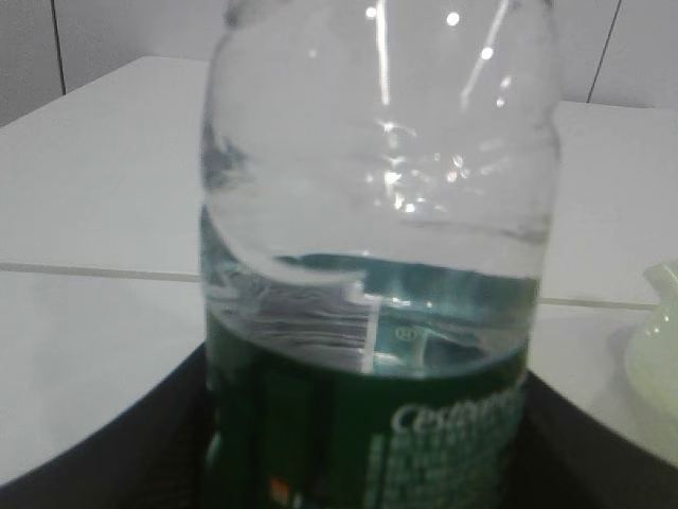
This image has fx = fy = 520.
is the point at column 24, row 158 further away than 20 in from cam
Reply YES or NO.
NO
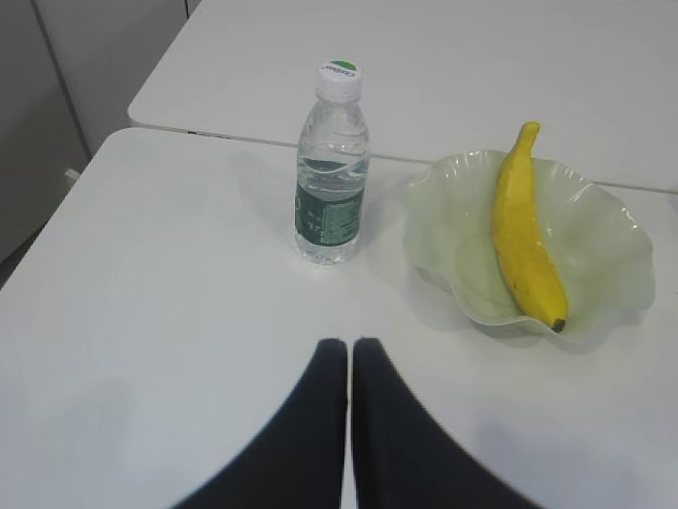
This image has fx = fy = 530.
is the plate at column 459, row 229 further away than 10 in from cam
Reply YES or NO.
YES
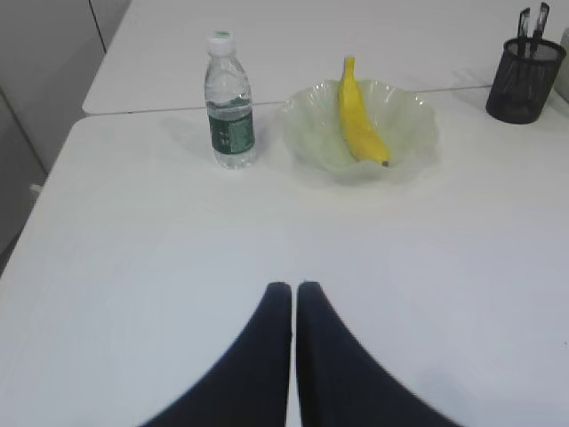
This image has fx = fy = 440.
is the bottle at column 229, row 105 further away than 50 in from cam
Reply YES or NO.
NO
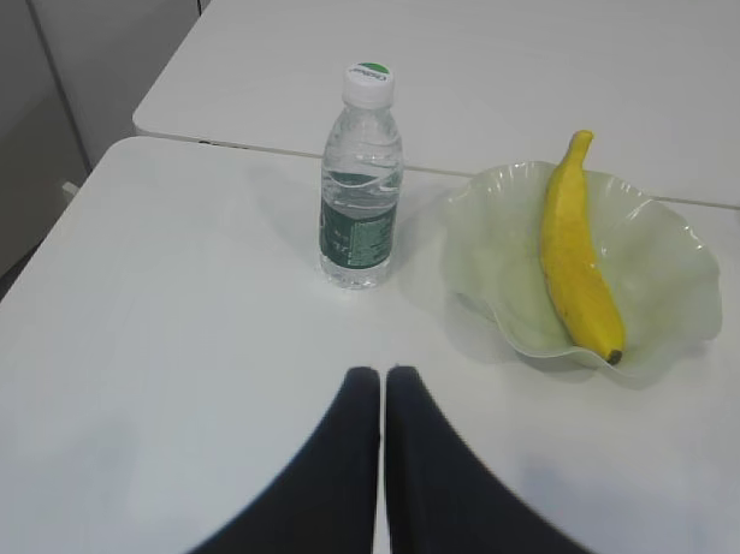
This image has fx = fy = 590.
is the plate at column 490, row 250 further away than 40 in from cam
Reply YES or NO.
NO
